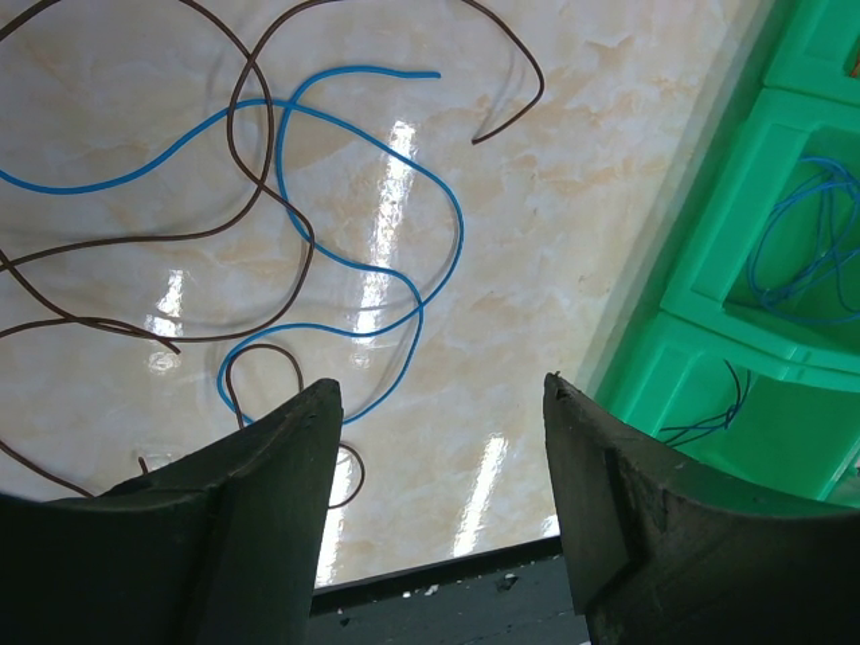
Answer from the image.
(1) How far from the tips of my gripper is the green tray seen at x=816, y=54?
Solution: 25.1 centimeters
